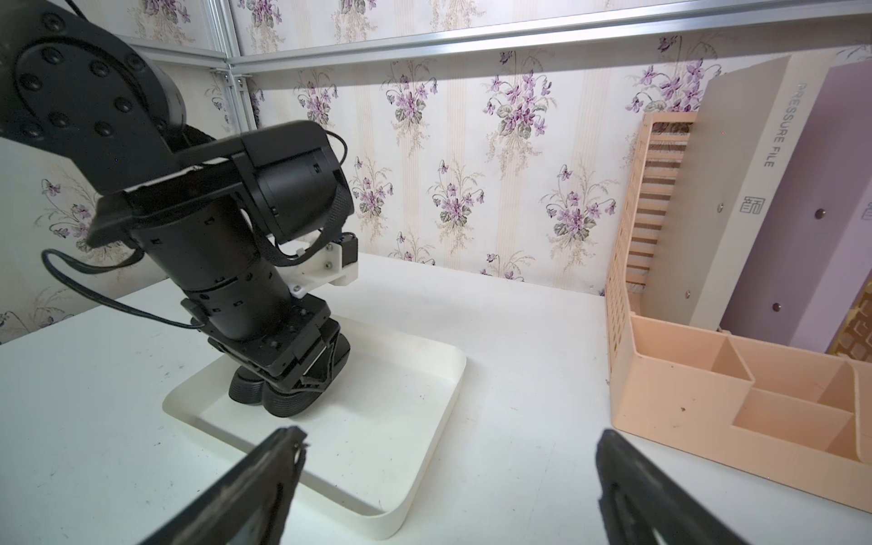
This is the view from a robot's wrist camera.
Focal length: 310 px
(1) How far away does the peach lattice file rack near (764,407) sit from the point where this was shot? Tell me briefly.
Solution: The peach lattice file rack near (764,407) appears at a camera distance of 26.6cm.
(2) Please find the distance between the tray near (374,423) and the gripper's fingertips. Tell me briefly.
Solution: The distance separating the tray near (374,423) from the fingertips is 25.6cm.
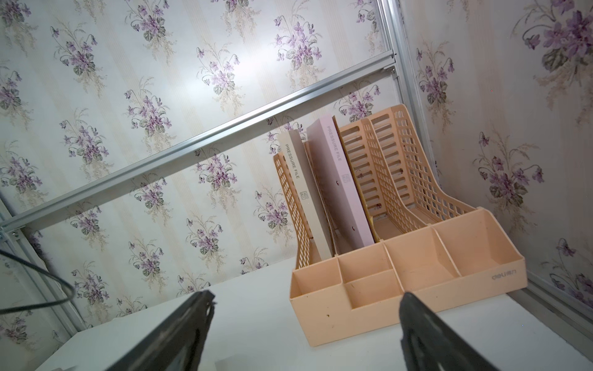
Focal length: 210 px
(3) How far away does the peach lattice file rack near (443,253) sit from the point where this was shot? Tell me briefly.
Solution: The peach lattice file rack near (443,253) appears at a camera distance of 31.5cm.
